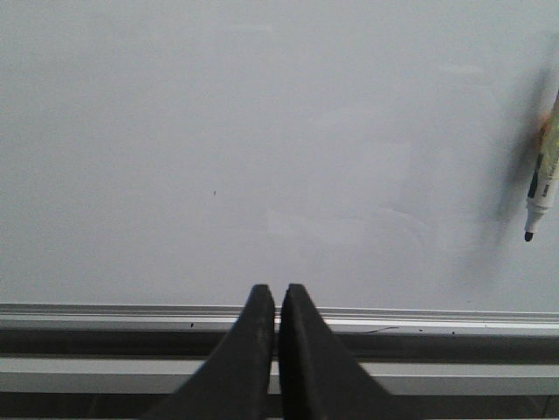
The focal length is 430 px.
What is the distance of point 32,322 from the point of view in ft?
0.935

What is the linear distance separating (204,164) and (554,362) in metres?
0.315

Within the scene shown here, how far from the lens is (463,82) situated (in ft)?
0.836

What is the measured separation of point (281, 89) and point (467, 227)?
0.154 m

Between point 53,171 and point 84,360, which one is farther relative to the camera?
point 84,360

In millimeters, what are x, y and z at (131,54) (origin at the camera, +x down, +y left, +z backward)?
(-76, 82, -239)

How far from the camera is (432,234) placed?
0.943 feet

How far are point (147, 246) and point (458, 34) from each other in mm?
226

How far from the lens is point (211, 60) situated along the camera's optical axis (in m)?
0.242

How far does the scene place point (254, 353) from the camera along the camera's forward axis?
7.8cm

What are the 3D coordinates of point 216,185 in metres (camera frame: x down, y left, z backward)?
(-0.005, 0.040, -0.266)

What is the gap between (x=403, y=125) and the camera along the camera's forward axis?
261mm

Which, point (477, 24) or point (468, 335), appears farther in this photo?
point (468, 335)

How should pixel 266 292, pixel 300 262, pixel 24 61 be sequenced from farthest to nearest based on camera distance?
pixel 300 262
pixel 24 61
pixel 266 292

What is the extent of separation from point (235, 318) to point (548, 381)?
24.8cm

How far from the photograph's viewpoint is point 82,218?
0.268 m

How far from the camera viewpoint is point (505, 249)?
0.970ft

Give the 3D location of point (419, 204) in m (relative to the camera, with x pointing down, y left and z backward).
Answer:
(0.008, -0.090, -0.279)

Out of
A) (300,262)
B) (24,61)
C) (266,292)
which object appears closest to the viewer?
(266,292)

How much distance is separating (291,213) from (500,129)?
0.453 feet

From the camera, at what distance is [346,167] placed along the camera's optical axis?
26.7cm

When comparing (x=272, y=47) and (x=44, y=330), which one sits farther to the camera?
(x=44, y=330)

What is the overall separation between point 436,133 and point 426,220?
0.190 feet
